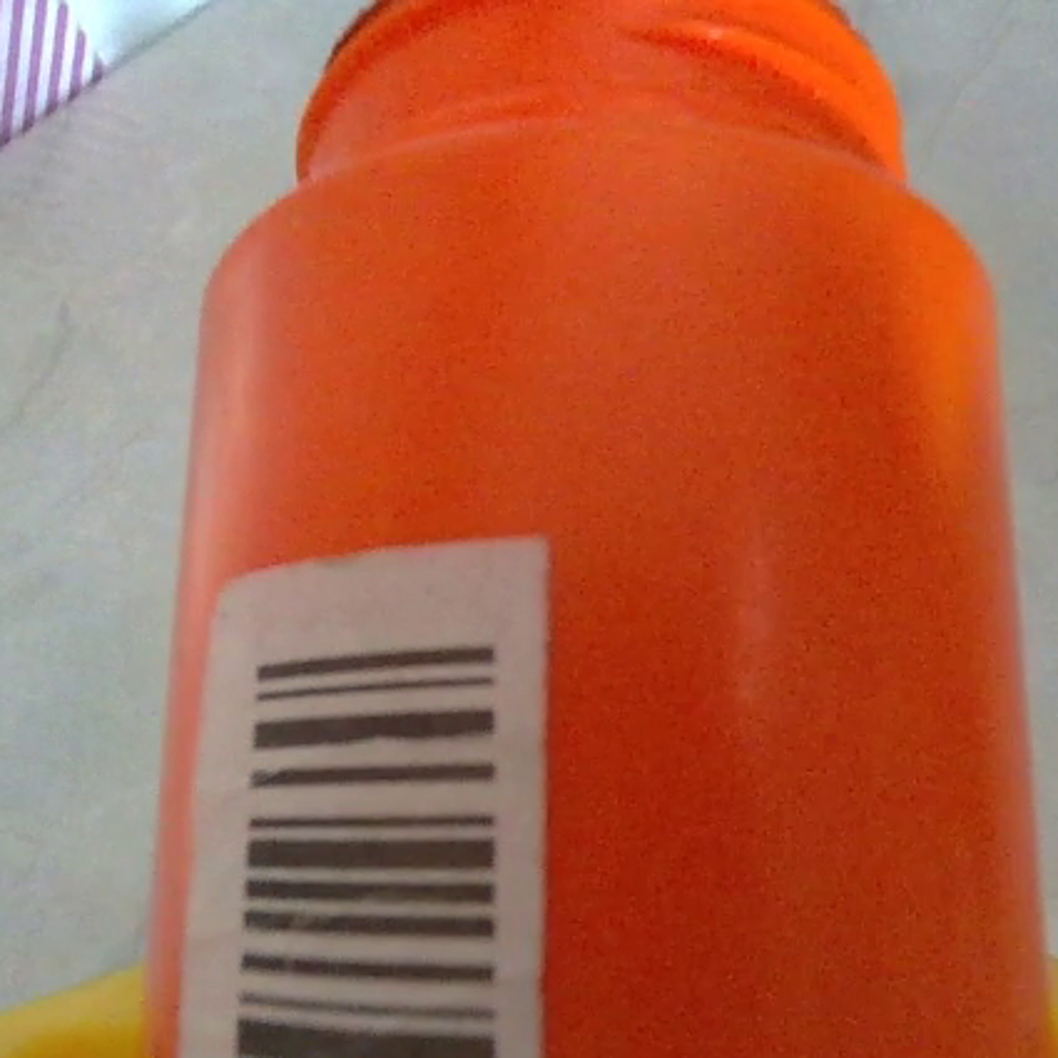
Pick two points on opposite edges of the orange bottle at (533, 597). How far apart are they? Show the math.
Physical size ≈ 5.2 cm
Opposite edges: (180, 597), (1014, 597)
Size in the image = 1014 - 180 = 834 px
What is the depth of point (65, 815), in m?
0.25
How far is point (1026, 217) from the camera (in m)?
0.30
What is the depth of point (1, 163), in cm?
41.4
